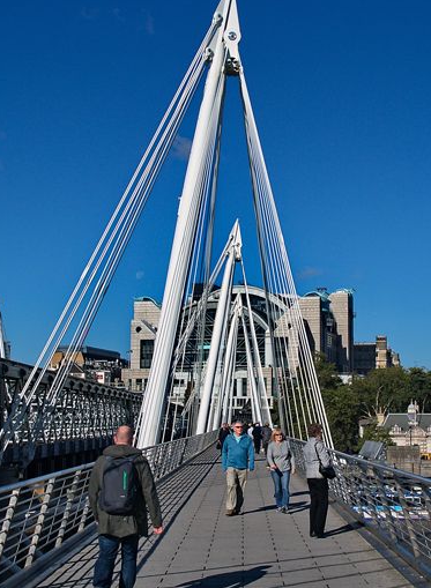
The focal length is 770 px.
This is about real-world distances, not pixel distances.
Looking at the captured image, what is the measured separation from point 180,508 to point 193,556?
183 inches

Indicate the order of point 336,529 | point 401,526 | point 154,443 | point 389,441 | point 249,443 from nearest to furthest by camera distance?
point 401,526, point 336,529, point 249,443, point 154,443, point 389,441

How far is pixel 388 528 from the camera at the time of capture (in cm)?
913

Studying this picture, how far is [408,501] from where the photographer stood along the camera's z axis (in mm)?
8493

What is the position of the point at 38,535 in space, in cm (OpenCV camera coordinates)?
(-171, 234, 748)

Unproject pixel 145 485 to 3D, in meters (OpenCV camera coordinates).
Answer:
(-0.53, 1.45, 5.84)

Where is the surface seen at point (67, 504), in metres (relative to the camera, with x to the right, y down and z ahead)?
(-1.70, 2.42, 8.89)

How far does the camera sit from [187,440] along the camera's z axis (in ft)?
90.0

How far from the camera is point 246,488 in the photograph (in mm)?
17654

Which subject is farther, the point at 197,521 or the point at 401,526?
the point at 197,521

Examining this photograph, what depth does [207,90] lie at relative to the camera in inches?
712

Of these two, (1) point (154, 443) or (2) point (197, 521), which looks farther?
(1) point (154, 443)

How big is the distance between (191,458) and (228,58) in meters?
14.7

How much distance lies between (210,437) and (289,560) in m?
36.4

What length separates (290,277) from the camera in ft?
75.2

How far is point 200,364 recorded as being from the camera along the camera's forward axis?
45918mm

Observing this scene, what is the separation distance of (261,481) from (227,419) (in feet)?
115

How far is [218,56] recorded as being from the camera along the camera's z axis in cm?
1891

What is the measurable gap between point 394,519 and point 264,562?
1.77 m

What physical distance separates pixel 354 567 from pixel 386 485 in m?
2.14

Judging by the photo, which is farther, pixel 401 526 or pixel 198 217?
pixel 198 217

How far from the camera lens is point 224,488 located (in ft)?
55.4

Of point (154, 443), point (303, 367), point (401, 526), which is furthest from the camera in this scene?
point (303, 367)
